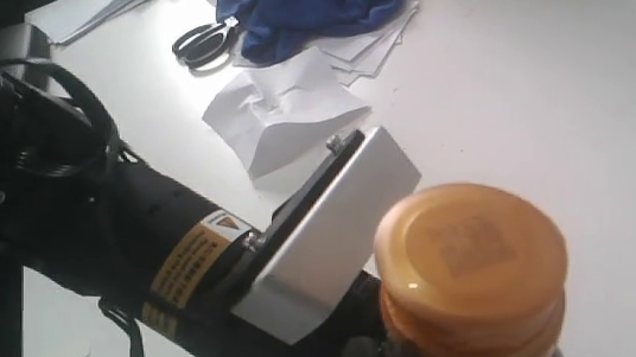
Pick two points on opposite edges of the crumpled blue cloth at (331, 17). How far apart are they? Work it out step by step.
True span ≈ 20.5 cm
Opposite edges: (216, 17), (395, 17)
Span in the image = 395 - 216 = 179 px
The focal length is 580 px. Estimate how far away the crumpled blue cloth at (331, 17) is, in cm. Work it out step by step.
Distance = focal length * true span / span in the image = 580 * 20.5 / 179 = 66.4 cm
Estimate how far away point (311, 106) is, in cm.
53.5
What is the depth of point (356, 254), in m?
0.180
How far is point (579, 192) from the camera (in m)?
0.432
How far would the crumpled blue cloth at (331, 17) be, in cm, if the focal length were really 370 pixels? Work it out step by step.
Distance = focal length * true span / span in the image = 370 * 20.5 / 179 = 42.4 cm
